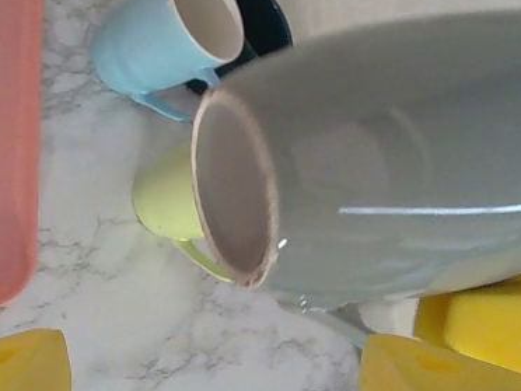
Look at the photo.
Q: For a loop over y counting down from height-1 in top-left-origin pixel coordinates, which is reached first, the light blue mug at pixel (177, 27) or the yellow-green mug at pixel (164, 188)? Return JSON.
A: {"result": "the yellow-green mug"}
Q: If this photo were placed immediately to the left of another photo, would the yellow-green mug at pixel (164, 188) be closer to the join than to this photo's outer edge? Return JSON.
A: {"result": "no"}
